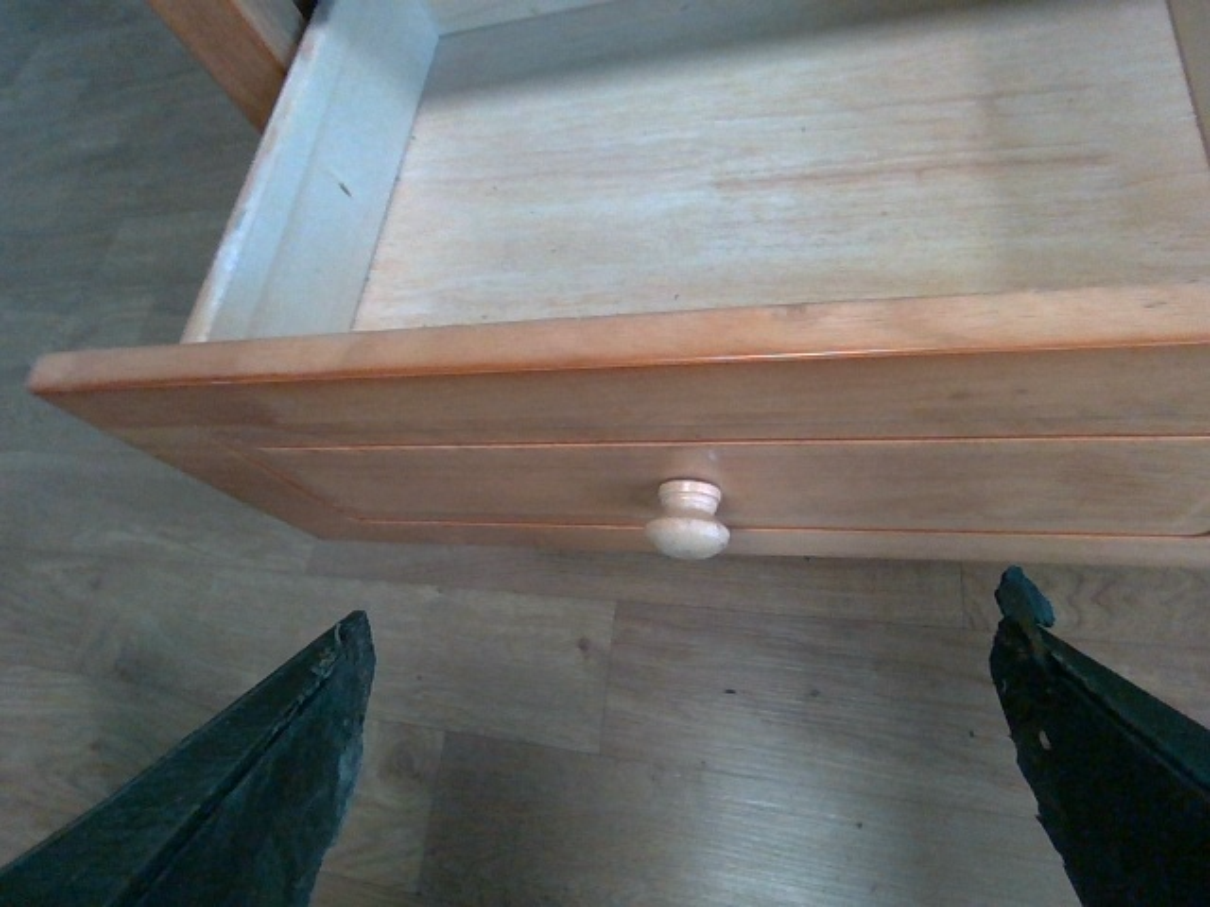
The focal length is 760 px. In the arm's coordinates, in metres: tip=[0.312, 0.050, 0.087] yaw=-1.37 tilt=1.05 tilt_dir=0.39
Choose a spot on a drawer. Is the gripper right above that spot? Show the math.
Drawer: pixel (855, 265)
Spot straight below the gripper: (824, 821)
Offset right in the picture: about 0.047 m
Offset up in the picture: about 0.174 m
Picture right, in the arm's axes = (cos(yaw), sin(yaw)) = (cos(-1.37), sin(-1.37)) = (0.199, -0.980)
Picture up, in the arm's axes = (-sin(yaw), cos(yaw)) = (0.980, 0.199)
Move = offset right * picture right + offset up * picture up = 0.047 * (0.199, -0.980) + 0.174 * (0.980, 0.199) = (0.180, -0.011) m
Goal = tip + move = (0.312, 0.050) + (0.180, -0.011) = (0.492, 0.039) m
Length of the move = sqrt(0.180^2 + (-0.011)^2) = 0.180 m
Lined up (within 0.02 m)? 0.180 >= 0.02, so no
